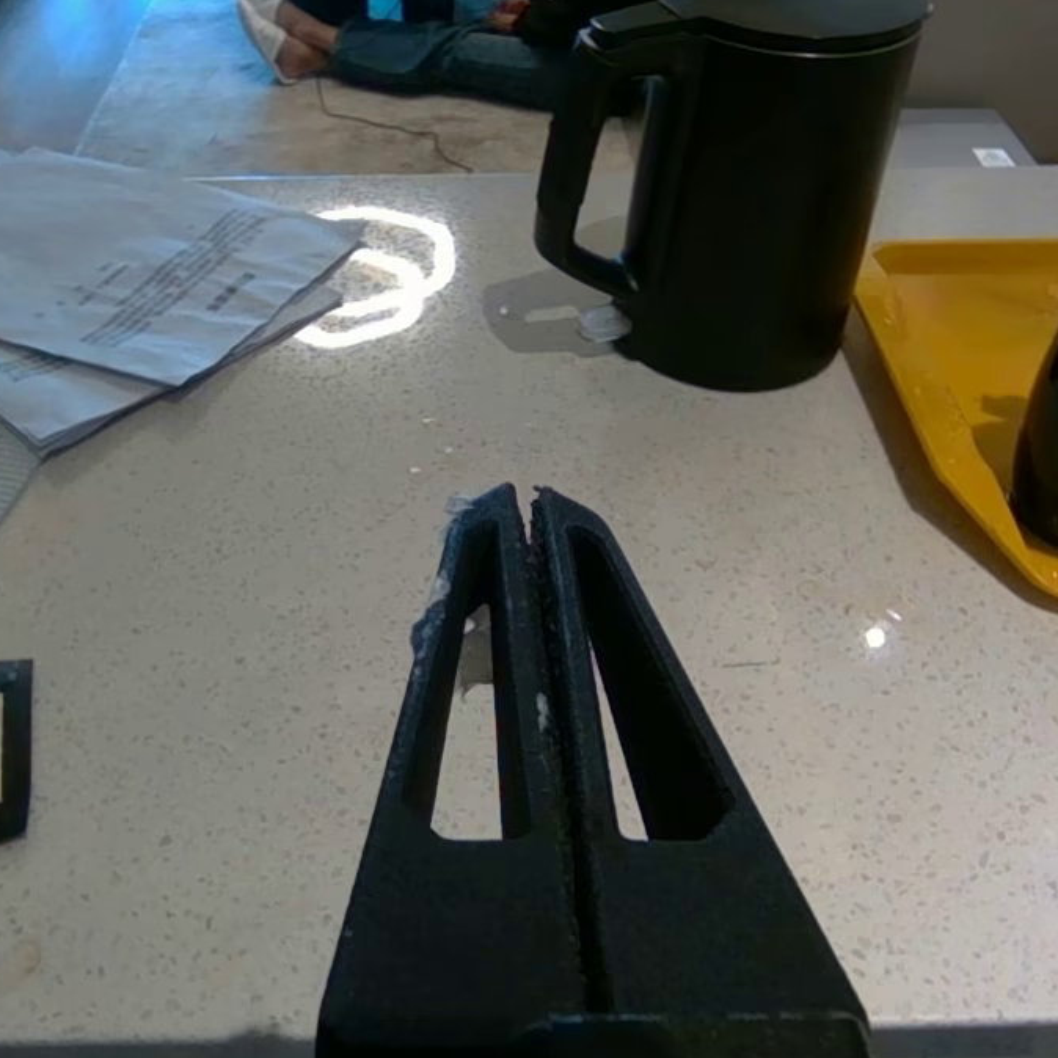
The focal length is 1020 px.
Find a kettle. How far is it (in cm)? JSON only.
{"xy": [776, 69], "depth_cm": 45.0}
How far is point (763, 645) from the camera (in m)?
0.447
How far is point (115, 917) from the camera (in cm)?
37.0
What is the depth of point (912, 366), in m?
0.533
